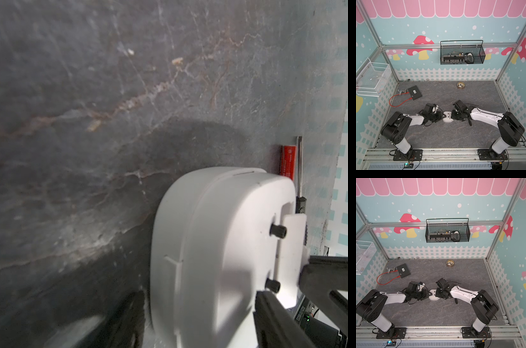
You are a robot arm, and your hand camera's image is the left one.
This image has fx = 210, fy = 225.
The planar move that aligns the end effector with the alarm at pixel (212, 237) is 0.006 meters right and 0.035 meters up.
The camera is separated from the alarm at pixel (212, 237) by 0.080 meters.
